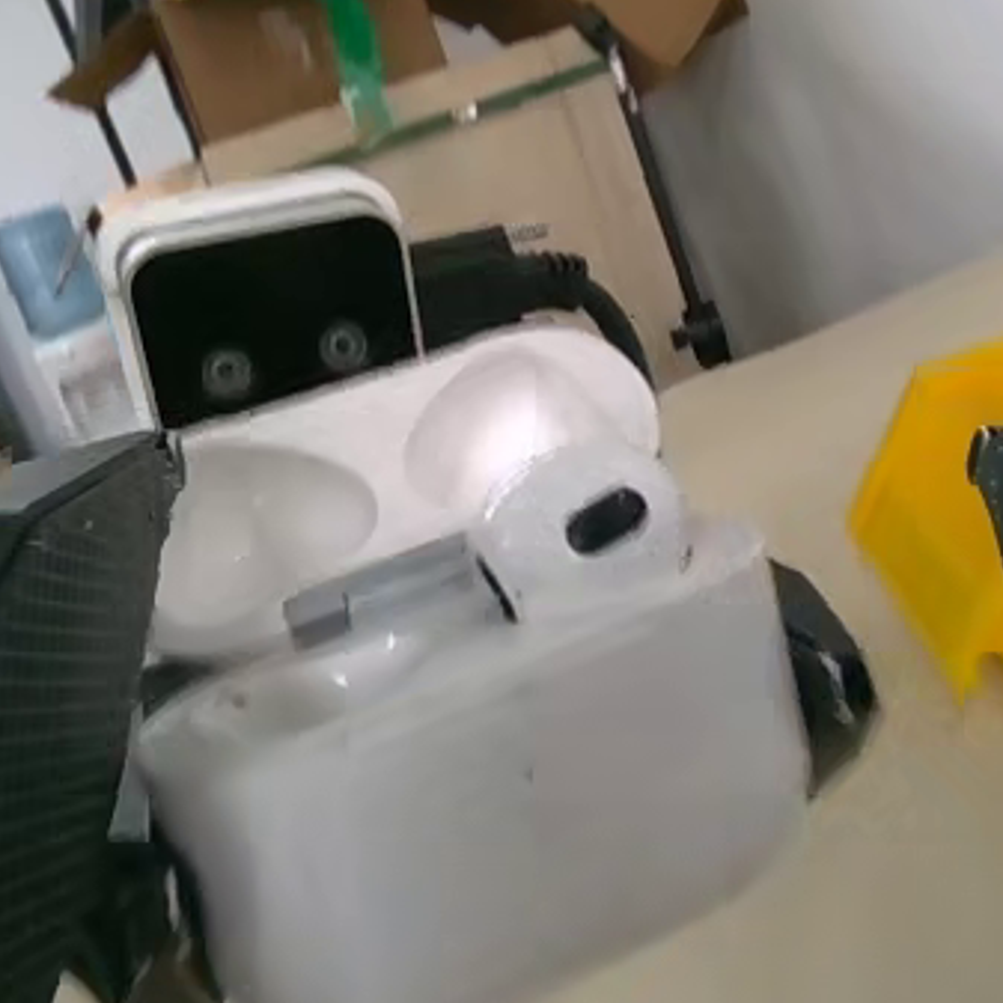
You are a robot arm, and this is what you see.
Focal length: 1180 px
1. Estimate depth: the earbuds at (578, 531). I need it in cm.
9 cm
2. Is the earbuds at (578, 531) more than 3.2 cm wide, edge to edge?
no
